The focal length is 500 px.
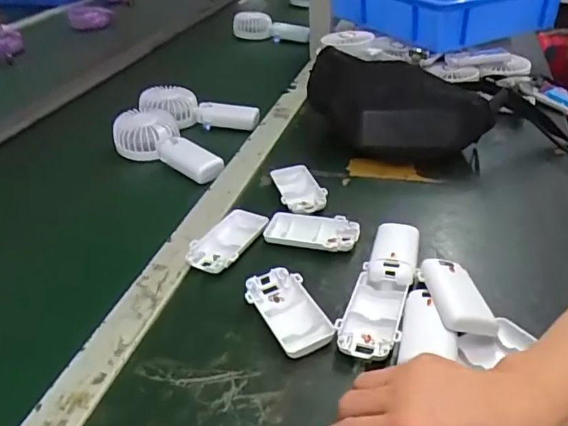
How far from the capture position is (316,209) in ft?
1.846

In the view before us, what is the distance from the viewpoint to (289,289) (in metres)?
0.454

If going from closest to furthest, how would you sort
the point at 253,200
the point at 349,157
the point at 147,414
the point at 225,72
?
the point at 147,414 < the point at 253,200 < the point at 349,157 < the point at 225,72

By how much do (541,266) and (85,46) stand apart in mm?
1405

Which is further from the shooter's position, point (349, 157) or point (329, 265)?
point (349, 157)

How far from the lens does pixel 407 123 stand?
0.616 metres

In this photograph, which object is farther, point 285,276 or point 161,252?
point 161,252

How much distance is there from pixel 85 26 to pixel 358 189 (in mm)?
1171

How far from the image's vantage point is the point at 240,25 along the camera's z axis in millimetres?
1261

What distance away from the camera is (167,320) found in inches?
17.38

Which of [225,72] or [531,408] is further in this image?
[225,72]

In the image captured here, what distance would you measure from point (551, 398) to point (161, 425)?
256mm

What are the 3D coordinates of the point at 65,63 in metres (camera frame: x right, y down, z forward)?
(-0.610, -0.421, 1.438)

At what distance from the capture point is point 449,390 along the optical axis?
0.900 feet

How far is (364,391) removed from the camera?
30.6 cm

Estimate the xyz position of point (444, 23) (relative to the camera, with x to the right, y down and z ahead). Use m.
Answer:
(0.251, -0.297, 0.769)

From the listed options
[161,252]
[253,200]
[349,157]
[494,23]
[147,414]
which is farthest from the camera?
[494,23]

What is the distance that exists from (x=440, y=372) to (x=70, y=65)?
144.7 centimetres

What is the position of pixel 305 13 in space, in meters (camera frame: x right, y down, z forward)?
(0.074, -0.673, 1.683)

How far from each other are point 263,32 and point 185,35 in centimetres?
19.2

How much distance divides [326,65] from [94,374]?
0.536 metres

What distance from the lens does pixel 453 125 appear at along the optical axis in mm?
597

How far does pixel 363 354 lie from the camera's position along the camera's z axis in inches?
15.37
